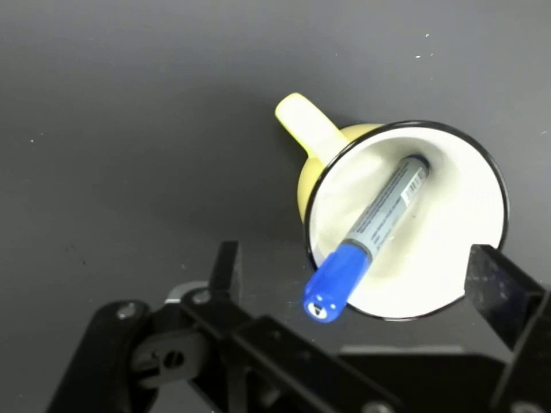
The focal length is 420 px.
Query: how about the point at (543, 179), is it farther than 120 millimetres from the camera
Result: Yes
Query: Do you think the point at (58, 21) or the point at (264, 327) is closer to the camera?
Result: The point at (264, 327)
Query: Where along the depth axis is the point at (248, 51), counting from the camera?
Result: 255 millimetres
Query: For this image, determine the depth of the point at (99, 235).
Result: 279 millimetres
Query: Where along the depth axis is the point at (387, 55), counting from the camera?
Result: 259 millimetres
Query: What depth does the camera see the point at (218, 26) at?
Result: 251 millimetres
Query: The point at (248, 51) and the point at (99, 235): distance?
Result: 153 millimetres
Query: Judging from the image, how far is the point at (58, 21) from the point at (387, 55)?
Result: 196 millimetres
